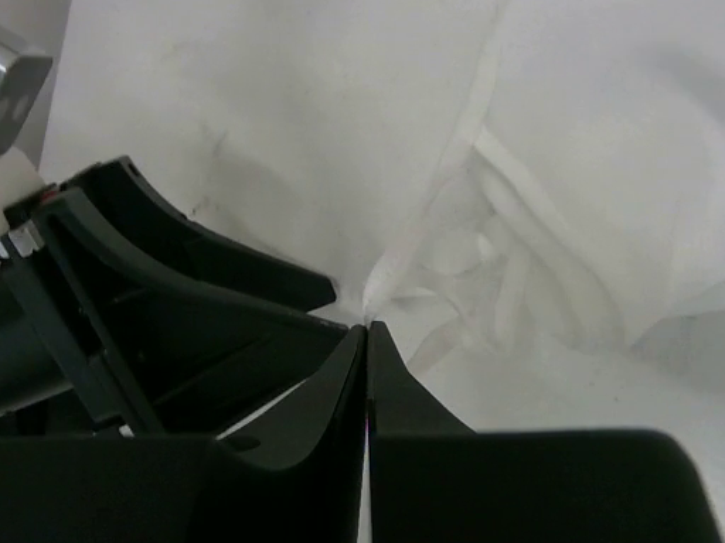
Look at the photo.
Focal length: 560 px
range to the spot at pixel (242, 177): 349 millimeters
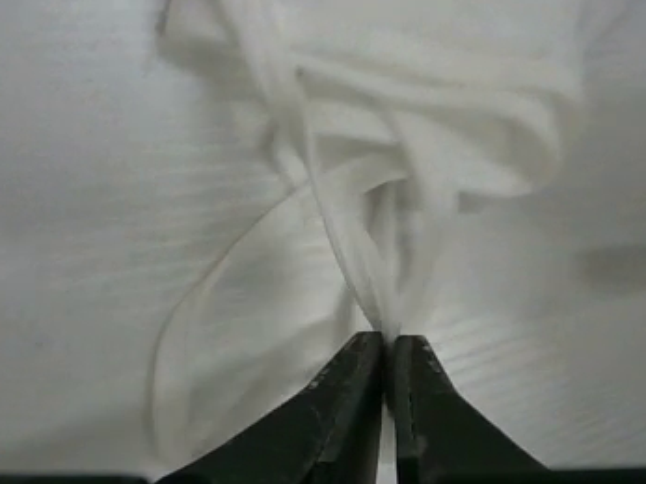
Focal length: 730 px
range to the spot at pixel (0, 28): 160 millimeters
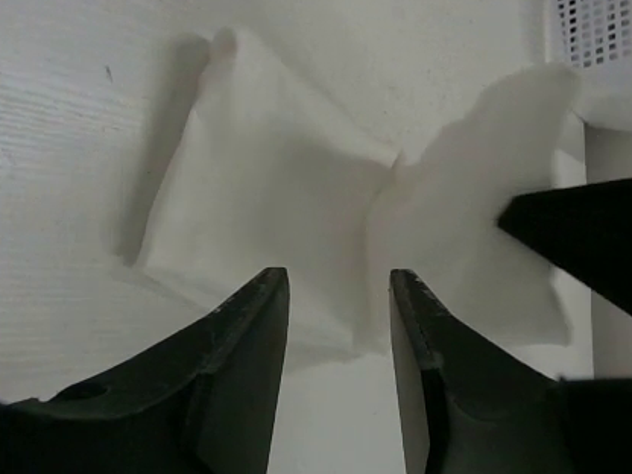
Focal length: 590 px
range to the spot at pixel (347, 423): 331 millimeters
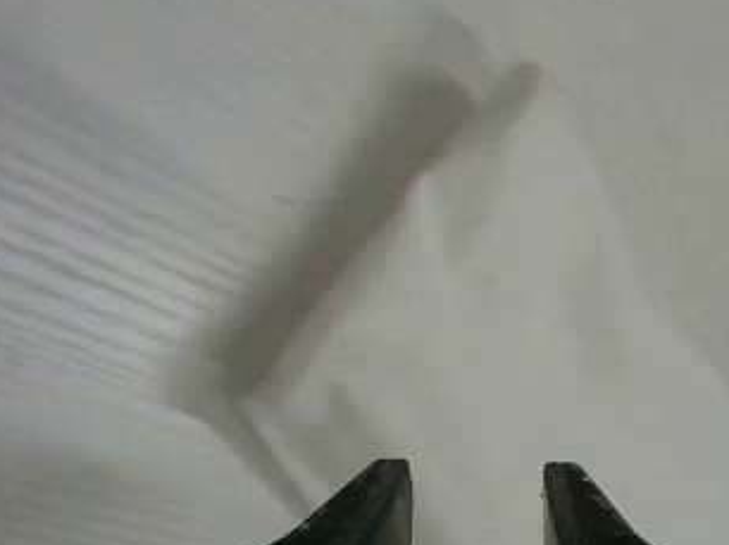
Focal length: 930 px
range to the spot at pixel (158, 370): 188 millimeters
